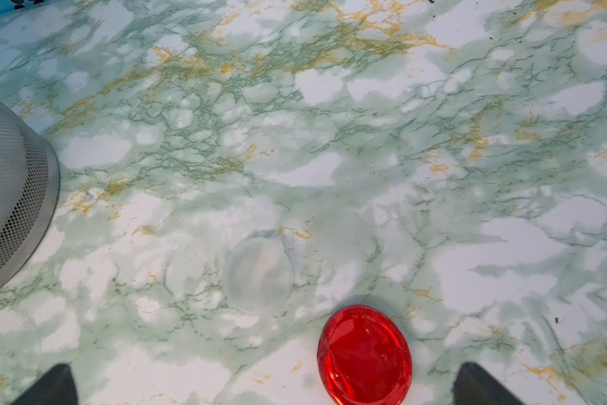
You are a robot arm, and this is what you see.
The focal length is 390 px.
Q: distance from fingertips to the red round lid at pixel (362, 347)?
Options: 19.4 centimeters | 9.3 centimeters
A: 19.4 centimeters
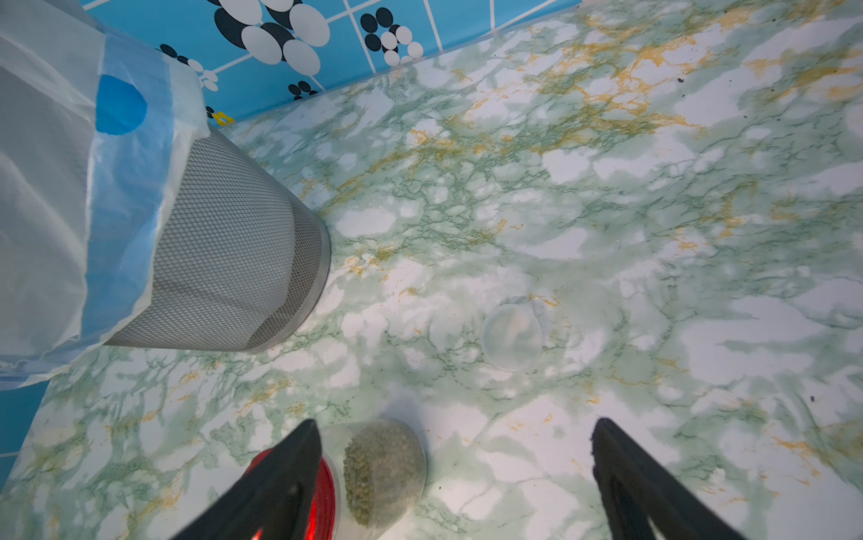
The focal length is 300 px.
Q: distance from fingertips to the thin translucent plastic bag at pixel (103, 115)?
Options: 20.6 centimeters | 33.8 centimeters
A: 20.6 centimeters
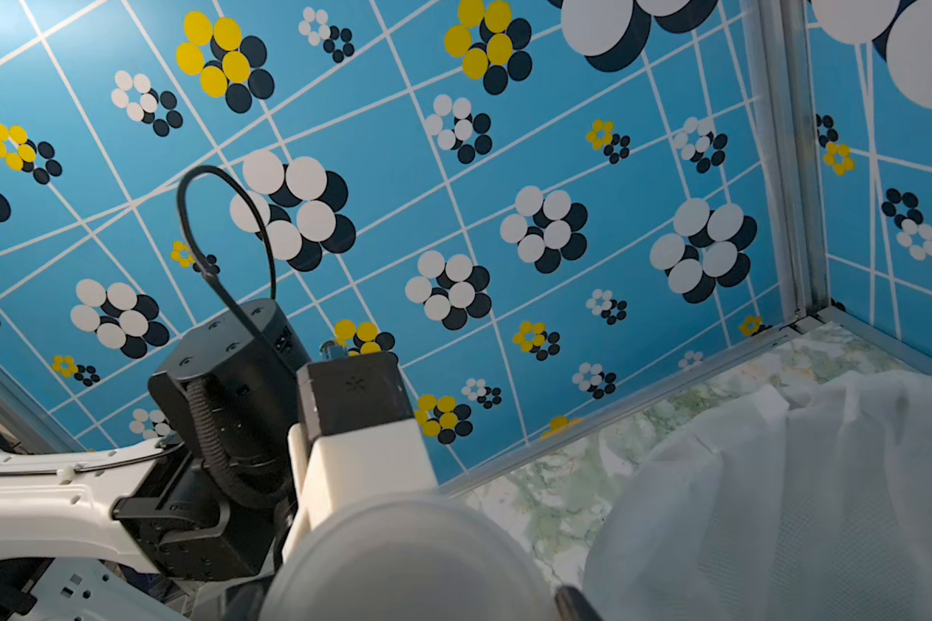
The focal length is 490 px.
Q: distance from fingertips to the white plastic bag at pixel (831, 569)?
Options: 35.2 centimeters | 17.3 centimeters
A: 35.2 centimeters
